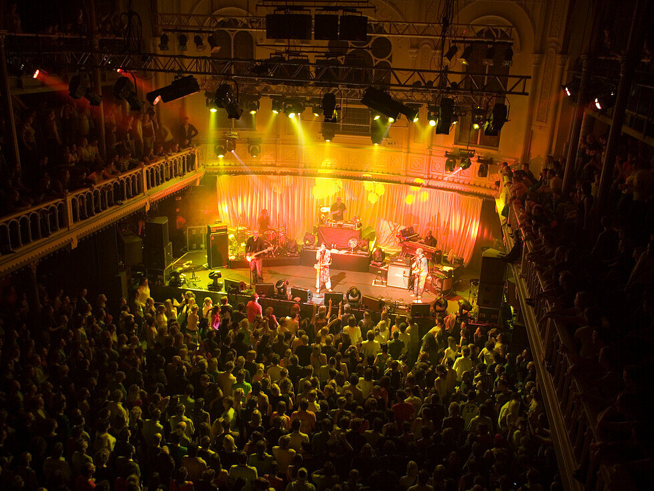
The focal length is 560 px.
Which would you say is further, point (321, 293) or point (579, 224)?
point (321, 293)

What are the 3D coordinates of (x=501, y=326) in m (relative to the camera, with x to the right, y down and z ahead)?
(4.01, 1.87, 12.89)

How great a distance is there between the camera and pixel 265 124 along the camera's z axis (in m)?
20.4

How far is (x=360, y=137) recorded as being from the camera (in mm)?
20068

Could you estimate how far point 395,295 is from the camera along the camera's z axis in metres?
16.9

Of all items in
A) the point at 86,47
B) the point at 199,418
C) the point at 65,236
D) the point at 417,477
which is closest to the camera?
the point at 417,477

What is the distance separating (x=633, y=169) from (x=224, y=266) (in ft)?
42.5

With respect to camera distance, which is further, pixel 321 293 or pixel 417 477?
pixel 321 293

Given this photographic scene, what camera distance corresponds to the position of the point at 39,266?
14616 millimetres

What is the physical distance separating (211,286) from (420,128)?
894 cm

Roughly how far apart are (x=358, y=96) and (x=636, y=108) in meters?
8.48

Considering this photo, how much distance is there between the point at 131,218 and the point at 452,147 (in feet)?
34.8

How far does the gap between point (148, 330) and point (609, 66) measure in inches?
410

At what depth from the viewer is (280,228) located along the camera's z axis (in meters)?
21.0

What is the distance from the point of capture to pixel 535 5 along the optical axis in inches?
641

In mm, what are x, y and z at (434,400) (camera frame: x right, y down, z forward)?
(1624, 2345, 8484)

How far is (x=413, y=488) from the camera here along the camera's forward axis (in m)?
6.52

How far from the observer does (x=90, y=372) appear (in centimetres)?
905

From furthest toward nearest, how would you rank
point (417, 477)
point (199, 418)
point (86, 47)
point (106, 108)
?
point (106, 108) > point (86, 47) > point (199, 418) > point (417, 477)

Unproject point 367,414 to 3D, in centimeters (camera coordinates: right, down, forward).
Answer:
(58, 241, 799)

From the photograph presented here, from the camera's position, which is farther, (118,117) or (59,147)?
(118,117)

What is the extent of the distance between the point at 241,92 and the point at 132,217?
509 centimetres

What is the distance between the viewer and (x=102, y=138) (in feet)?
48.4
